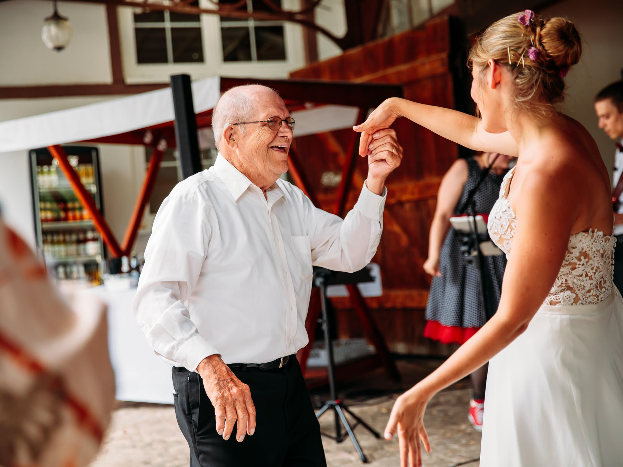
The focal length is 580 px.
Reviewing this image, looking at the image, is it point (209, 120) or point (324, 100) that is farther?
point (209, 120)

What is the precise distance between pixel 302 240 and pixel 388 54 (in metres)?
3.80

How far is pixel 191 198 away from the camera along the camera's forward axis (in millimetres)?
1687

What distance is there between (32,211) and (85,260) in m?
0.85

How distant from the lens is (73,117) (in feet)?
12.4

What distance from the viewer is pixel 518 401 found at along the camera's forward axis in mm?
1393

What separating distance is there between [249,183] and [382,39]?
3.98 m

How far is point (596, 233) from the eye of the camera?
1406 millimetres

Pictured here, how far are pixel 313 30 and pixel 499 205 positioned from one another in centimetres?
609

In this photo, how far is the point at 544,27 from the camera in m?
1.40

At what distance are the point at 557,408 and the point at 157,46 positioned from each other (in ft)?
23.3

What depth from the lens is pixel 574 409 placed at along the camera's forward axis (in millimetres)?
1350

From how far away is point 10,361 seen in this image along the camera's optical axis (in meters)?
0.48

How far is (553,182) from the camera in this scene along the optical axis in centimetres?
124

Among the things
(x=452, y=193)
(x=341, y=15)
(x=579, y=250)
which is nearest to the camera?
(x=579, y=250)

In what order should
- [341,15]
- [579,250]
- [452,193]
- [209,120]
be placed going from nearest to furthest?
[579,250] < [452,193] < [209,120] < [341,15]

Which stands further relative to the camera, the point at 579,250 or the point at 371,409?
the point at 371,409

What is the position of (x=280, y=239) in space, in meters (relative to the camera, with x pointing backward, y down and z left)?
(-1.79, 0.02, 0.10)

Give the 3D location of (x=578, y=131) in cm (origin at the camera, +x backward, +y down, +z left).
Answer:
(-141, -25, -65)

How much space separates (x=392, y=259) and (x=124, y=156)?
12.7ft

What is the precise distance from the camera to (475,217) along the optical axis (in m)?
2.91

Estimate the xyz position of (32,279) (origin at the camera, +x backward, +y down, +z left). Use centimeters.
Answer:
(-49, 4, 24)

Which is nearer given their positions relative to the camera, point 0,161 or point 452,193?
point 452,193
